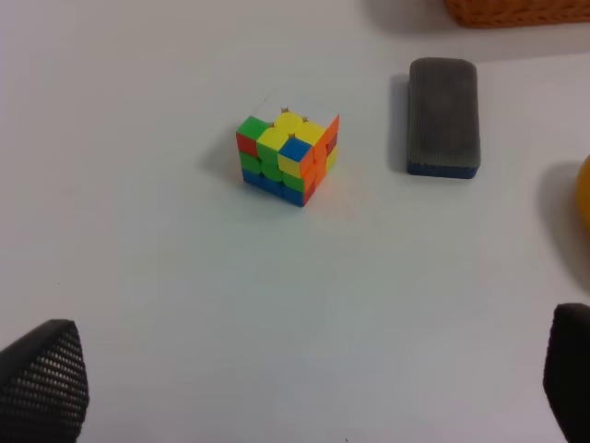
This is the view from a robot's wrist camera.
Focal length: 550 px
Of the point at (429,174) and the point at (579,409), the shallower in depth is the point at (579,409).
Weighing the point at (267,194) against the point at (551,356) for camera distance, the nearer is the point at (551,356).
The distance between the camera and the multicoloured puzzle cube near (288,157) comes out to 0.313 m.
